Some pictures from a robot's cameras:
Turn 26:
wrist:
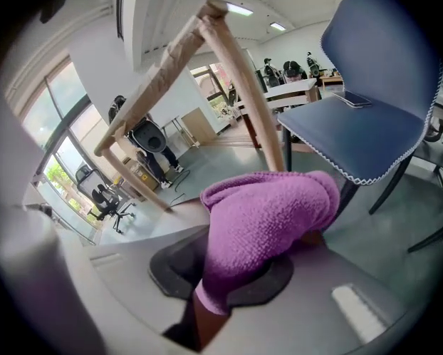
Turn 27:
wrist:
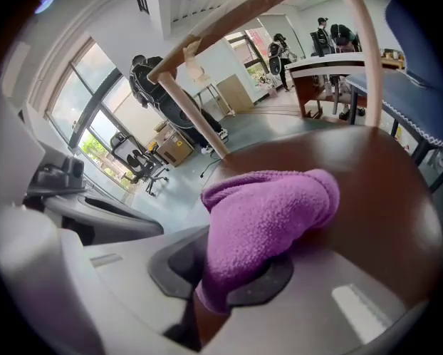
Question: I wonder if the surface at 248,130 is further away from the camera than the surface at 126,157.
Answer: no

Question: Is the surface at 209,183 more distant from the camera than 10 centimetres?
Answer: yes

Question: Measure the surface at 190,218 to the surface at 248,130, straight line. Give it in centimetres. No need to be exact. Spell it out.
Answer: one hundred twenty-four centimetres

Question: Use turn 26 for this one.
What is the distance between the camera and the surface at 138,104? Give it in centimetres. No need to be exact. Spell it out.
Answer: fifteen centimetres

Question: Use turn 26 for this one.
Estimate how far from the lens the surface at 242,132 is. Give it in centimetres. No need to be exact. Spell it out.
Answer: two hundred twelve centimetres

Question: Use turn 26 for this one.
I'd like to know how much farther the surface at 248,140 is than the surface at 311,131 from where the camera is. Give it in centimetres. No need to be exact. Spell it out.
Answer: one hundred thirty-two centimetres

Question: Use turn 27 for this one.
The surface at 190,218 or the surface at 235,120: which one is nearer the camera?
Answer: the surface at 190,218

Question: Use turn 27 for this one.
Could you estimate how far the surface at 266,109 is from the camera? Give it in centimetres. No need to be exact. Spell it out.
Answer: one hundred fifty-six centimetres

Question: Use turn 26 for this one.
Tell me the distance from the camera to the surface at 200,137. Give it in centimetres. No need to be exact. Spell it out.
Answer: two hundred sixty-two centimetres

